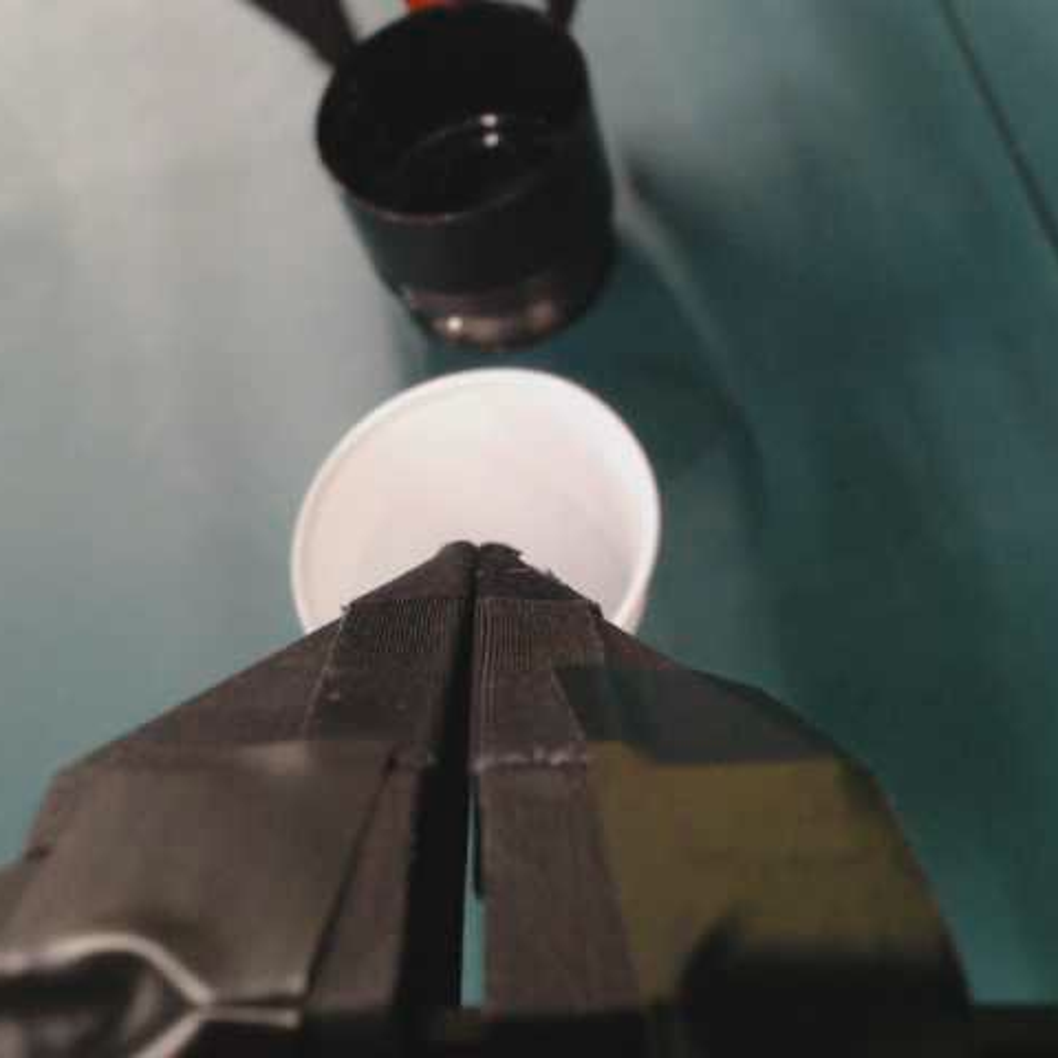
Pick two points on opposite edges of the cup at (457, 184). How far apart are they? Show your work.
Real size ≈ 6.5 cm
Edge pixels: (360, 232), (594, 117)
Size in pixels = √((594 − 360)² + (232 − 117)²) = 261 px
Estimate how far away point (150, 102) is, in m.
0.454
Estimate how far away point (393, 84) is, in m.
0.373
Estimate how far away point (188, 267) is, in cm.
41.9
